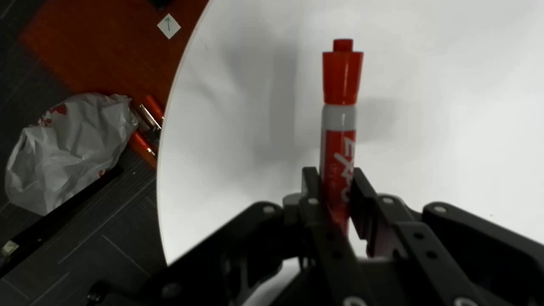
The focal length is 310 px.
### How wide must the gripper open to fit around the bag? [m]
Best guess: 0.238 m.

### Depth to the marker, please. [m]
Roughly 0.141 m.

